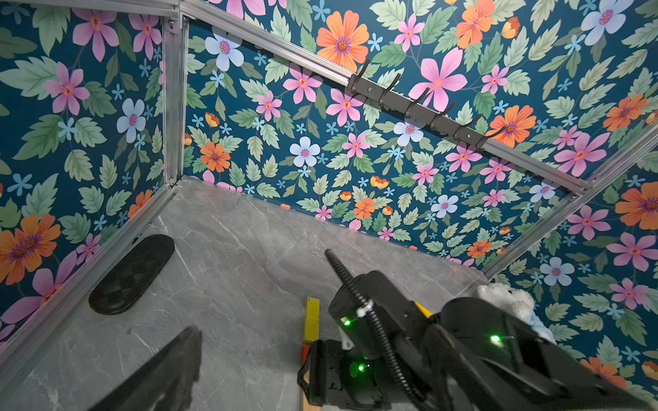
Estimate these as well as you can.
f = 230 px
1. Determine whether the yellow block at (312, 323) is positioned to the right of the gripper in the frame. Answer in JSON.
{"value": false}
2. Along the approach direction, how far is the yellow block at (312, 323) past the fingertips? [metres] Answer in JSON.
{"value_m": 0.258}
